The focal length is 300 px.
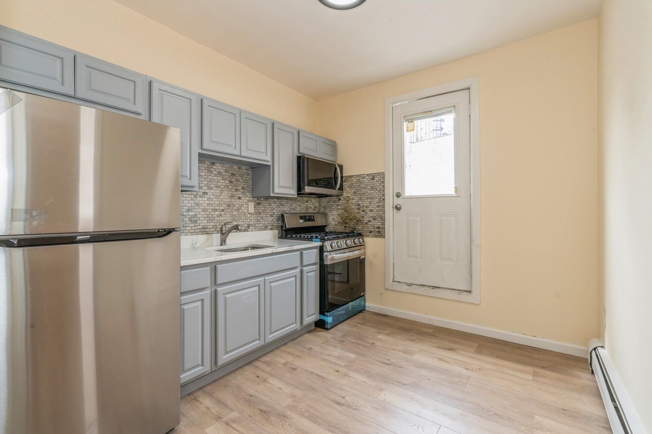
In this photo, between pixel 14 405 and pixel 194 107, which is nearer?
pixel 14 405

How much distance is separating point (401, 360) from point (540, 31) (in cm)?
286

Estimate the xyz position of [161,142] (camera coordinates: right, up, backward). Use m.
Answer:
(-0.82, 0.37, -1.53)

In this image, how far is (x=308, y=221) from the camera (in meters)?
3.64

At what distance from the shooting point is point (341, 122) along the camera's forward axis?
3770mm

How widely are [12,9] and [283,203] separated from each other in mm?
2407

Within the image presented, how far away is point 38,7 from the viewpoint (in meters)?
1.80

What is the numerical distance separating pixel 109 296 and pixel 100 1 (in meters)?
1.99

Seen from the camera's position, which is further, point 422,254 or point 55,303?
point 422,254

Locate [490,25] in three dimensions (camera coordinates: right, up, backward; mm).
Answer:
(1283, 1503, -2385)

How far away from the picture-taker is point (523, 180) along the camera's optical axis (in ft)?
8.55

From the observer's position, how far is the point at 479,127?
281cm

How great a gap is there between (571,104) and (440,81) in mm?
1114

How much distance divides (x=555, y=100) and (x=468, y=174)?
0.86 metres

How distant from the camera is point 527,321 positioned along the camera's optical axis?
103 inches

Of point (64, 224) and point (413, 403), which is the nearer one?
point (64, 224)

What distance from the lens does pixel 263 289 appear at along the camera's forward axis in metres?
2.36

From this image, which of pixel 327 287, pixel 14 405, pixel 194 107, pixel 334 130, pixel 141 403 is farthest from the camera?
pixel 334 130

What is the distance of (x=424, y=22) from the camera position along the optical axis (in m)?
2.34

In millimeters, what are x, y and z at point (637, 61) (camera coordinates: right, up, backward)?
(1400, 701, -1370)

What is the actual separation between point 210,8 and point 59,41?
96 cm

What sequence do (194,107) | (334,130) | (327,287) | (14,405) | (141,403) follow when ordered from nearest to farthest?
(14,405) < (141,403) < (194,107) < (327,287) < (334,130)

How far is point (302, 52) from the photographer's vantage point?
2.79 m
